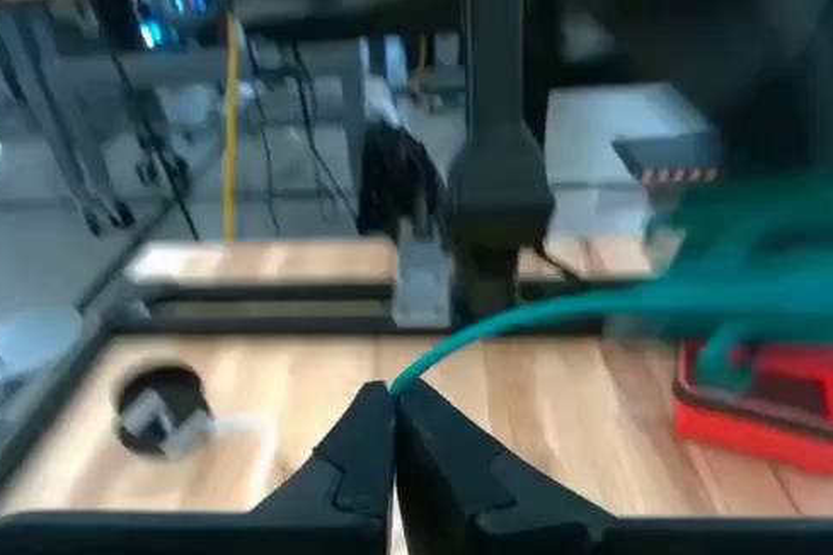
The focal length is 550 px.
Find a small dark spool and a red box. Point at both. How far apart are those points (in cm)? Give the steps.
Small dark spool: pixel (174, 380), depth ≈ 41.0 cm
Red box: pixel (806, 419), depth ≈ 33.0 cm
Difference across the image ≈ 40.6 cm
Depth difference = 41.0 - 33.0 = 8.0 cm
Total distance = √(difference across the image² + depth difference²) = √(40.6² + 8.0²) = 41.4 cm
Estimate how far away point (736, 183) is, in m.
0.115
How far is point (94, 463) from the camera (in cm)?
42.4
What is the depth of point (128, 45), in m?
2.116
